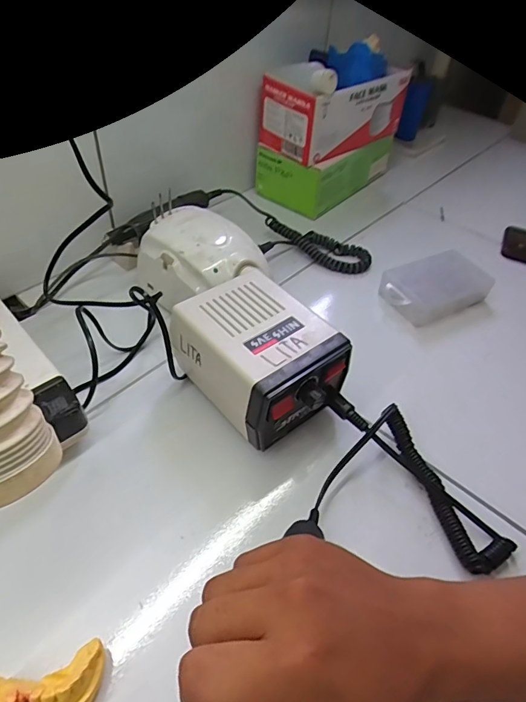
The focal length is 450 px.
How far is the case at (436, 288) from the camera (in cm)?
54.4
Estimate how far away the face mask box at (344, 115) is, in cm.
64.3
